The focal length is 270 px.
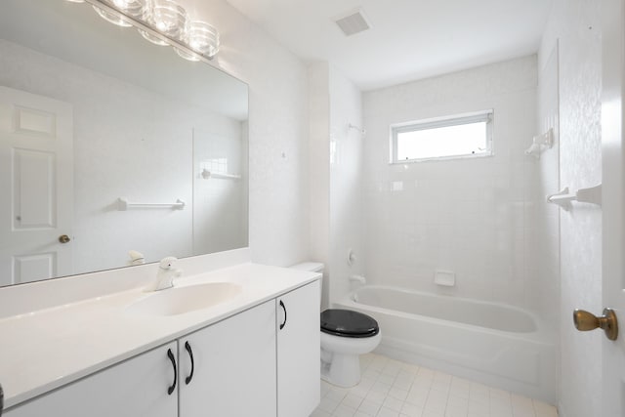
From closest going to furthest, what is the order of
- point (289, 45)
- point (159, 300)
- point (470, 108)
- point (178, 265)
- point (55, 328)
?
point (55, 328), point (159, 300), point (178, 265), point (289, 45), point (470, 108)

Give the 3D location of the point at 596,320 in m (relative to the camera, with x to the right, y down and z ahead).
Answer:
(0.58, 0.23, 0.55)

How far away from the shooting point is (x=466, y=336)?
6.17 ft

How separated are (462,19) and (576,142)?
3.74ft

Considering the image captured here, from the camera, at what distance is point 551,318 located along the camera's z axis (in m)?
1.85

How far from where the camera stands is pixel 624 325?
480 mm

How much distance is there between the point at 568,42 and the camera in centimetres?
132

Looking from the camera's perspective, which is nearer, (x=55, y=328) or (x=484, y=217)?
(x=55, y=328)

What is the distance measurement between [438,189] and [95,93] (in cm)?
262

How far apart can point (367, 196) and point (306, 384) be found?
2020 millimetres

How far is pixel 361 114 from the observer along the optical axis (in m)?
2.97

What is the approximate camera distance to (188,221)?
144cm

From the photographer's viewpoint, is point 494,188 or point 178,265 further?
point 494,188

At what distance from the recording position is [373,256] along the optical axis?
9.69 feet

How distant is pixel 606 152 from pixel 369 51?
1.97 metres

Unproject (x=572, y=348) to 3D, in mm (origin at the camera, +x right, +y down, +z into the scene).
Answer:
(1255, 673, 1290)

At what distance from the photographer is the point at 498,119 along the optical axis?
2361 millimetres

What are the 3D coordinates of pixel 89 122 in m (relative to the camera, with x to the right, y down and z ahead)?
(-0.89, -0.34, 1.07)

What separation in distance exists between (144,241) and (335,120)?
70.9 inches

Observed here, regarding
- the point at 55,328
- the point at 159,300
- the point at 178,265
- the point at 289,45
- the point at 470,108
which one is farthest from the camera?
the point at 470,108

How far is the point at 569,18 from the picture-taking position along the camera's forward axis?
1.29m

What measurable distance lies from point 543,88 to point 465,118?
66cm

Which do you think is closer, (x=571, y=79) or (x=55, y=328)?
(x=55, y=328)
